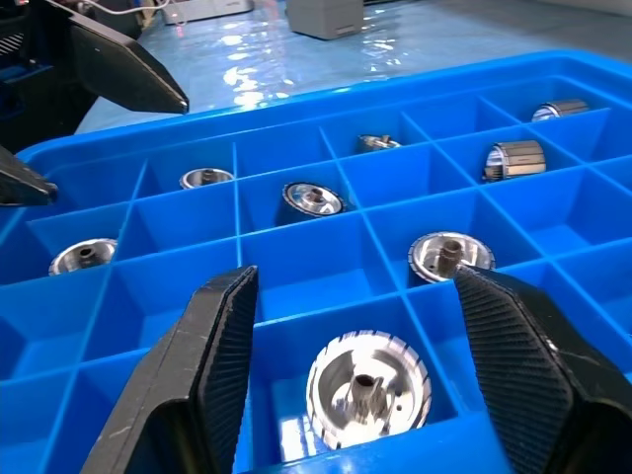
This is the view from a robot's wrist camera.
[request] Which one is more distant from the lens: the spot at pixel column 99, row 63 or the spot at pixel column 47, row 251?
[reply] the spot at pixel column 47, row 251
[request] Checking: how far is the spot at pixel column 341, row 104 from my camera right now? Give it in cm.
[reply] 23.6 centimetres
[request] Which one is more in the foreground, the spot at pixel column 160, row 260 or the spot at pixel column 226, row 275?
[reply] the spot at pixel column 226, row 275
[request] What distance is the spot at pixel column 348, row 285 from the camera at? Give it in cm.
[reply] 18.3 centimetres
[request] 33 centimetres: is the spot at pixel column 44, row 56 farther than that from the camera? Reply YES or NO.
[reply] NO
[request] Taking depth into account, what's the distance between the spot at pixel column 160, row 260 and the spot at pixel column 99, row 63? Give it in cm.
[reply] 8.0 centimetres
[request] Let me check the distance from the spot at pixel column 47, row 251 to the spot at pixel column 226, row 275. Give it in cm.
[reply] 15.6 centimetres
